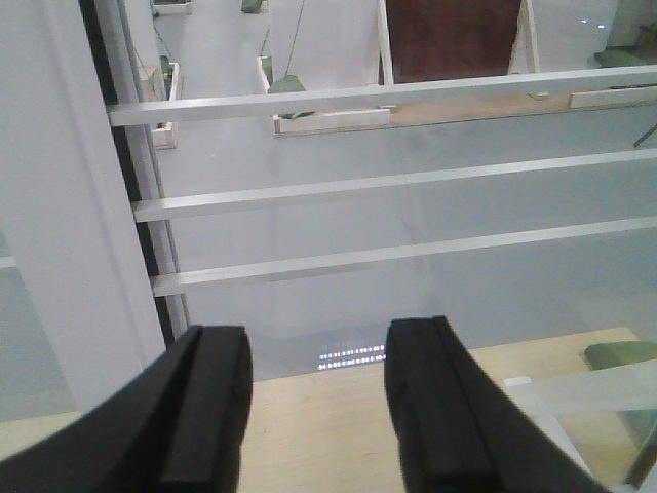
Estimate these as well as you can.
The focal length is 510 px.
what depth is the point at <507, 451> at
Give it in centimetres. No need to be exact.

about 7 cm

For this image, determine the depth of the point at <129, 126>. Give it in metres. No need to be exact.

about 0.32 m

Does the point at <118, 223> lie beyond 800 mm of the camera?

no

